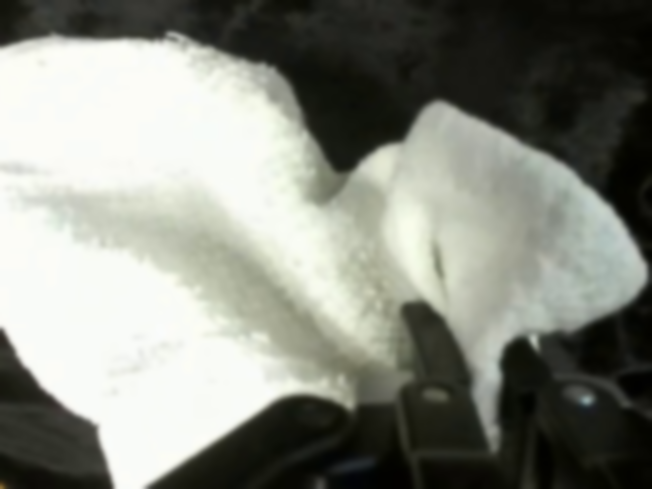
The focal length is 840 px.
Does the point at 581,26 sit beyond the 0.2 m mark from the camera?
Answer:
Yes
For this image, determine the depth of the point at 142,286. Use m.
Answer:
0.169 m
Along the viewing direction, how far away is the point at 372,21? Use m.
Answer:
0.246 m
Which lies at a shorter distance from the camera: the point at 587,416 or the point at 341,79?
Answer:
The point at 587,416
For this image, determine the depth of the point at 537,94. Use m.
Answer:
0.255 m
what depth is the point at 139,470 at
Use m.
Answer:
0.170 m
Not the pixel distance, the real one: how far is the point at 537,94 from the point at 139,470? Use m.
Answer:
0.161 m
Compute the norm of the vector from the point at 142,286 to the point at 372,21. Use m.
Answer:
0.118 m
